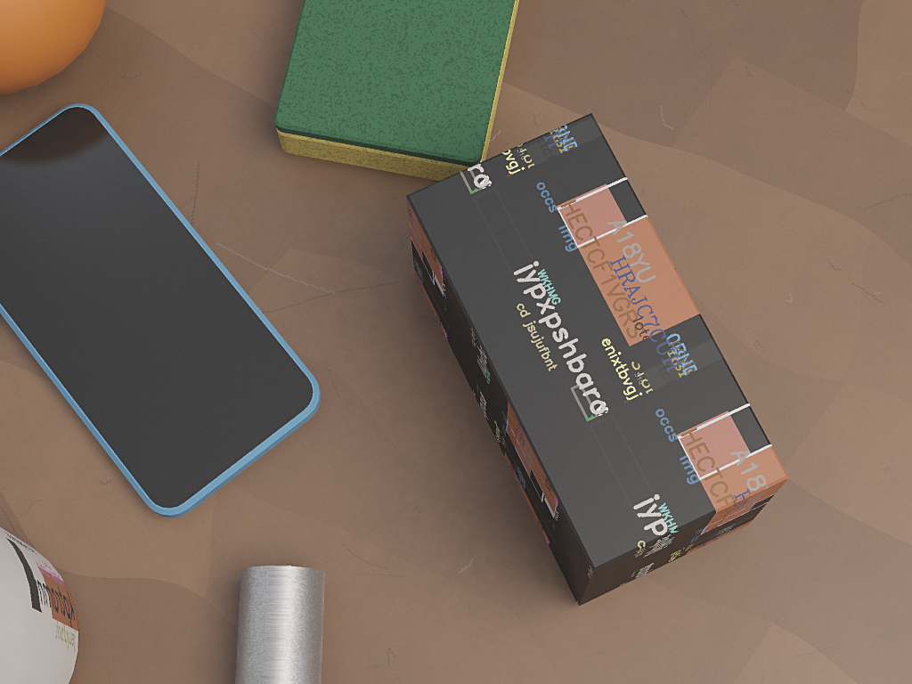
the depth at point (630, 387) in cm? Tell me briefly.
Close to 48.9 centimetres.

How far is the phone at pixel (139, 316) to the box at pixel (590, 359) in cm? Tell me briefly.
Straight line: 16.6 centimetres.

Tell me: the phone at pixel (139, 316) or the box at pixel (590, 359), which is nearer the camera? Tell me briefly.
The nearer one is the box.

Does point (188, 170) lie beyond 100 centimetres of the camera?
no

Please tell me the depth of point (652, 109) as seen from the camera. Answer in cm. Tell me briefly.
Estimated at 59.7 centimetres.

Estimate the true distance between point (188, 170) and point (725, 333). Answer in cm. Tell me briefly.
~19.6 centimetres

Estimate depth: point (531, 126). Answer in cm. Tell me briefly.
The depth is 59.5 centimetres.

